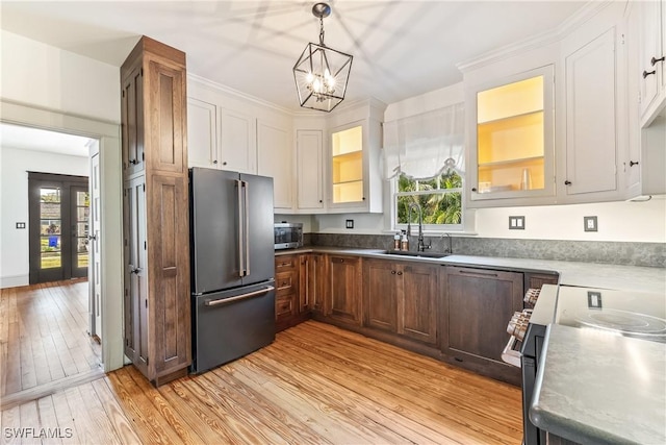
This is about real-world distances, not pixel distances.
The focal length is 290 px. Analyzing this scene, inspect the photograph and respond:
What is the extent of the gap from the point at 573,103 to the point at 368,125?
1.88 meters

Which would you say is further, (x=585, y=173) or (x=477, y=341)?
(x=477, y=341)

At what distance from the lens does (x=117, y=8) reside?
6.20 feet

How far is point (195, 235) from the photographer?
239 cm

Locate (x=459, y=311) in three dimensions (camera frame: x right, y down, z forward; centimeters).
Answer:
(107, 75, 246)

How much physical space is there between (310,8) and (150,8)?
104cm

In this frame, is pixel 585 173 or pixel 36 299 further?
pixel 36 299

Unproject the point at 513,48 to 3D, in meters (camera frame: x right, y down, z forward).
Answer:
(1.44, -1.38, 2.32)

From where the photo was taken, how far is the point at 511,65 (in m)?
2.36

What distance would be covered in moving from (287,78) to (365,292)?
2325 mm

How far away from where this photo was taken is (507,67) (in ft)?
7.83

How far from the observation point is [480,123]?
255 cm

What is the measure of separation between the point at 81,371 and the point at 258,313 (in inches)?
58.1

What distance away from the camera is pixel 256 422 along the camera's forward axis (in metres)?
1.83

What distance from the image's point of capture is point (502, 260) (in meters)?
2.51

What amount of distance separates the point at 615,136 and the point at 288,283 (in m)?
3.02

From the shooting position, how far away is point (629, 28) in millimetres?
1677

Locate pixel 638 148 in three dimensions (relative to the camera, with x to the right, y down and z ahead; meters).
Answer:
(1.65, -0.40, 1.57)

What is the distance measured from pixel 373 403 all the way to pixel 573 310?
4.77 ft

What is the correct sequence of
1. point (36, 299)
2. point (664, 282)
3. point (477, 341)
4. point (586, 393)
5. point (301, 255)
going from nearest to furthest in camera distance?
point (586, 393) < point (664, 282) < point (477, 341) < point (301, 255) < point (36, 299)

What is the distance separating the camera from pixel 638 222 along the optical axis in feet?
6.82

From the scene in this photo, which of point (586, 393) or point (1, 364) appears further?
point (1, 364)

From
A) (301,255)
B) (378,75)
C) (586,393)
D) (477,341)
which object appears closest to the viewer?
(586,393)
